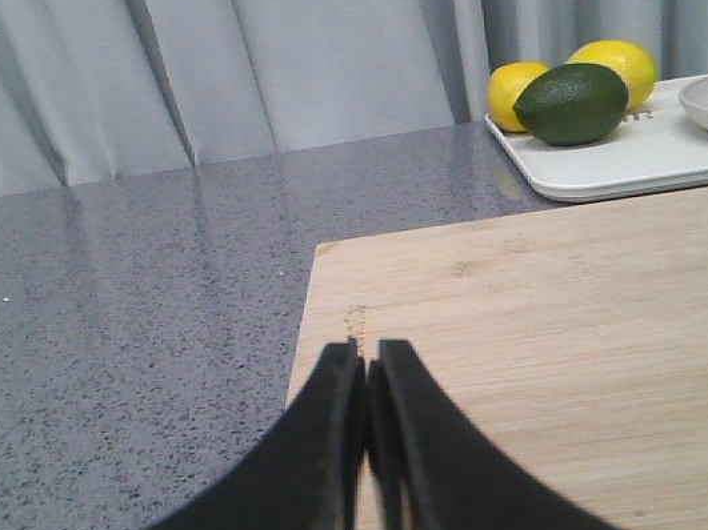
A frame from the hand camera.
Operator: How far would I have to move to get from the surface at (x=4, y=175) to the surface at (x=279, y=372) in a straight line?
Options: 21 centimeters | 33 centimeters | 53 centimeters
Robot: 53 centimeters
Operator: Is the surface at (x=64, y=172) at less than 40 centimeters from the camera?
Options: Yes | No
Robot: No
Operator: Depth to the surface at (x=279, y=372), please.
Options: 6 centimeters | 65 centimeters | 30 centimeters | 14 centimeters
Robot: 30 centimeters
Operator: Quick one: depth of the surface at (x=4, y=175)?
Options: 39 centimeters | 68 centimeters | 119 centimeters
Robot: 68 centimeters
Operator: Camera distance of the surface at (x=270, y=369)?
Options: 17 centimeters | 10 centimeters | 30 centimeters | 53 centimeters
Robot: 30 centimeters
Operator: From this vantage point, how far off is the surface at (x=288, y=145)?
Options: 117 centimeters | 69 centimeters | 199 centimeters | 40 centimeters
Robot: 69 centimeters
